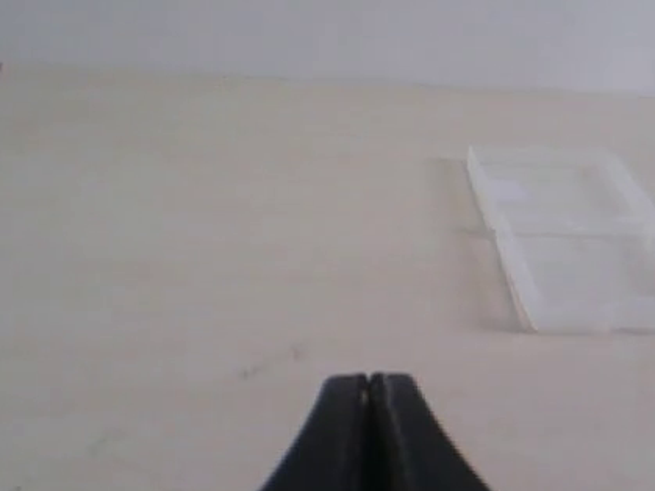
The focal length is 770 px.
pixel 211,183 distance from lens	20.7 inches
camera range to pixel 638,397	14.9 inches
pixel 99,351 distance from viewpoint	15.3 inches
